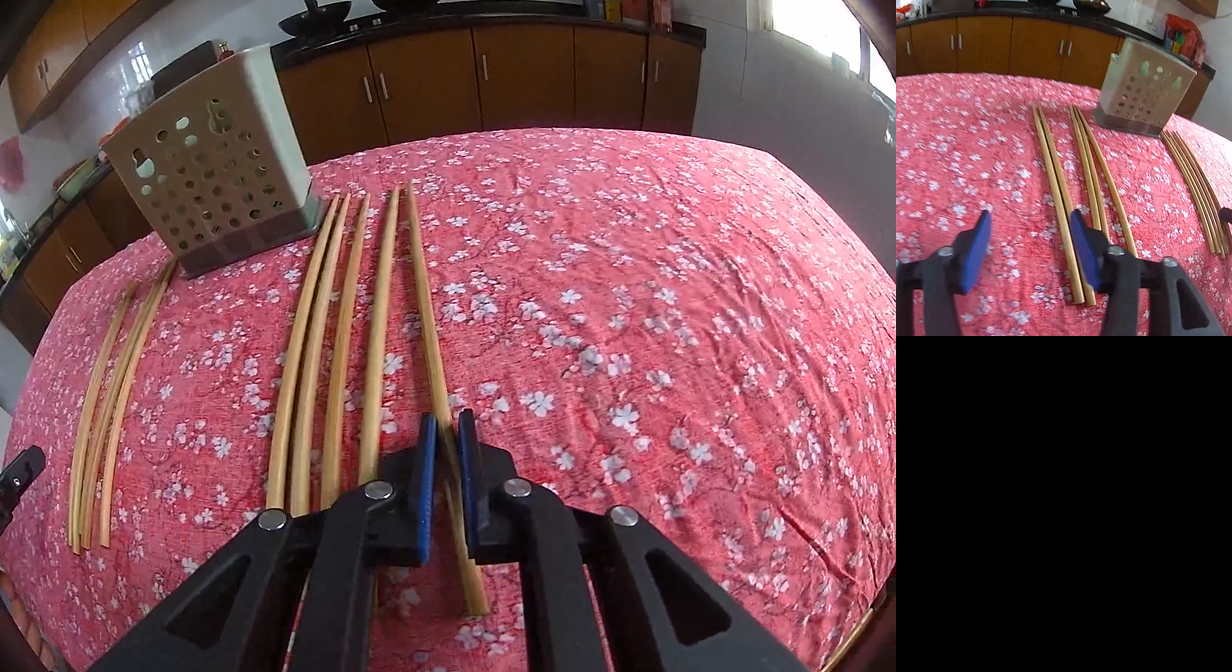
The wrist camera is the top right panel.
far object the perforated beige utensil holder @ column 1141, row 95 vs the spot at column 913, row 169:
the perforated beige utensil holder @ column 1141, row 95
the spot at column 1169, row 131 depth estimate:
14.4 inches
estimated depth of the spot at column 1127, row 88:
9.7 inches
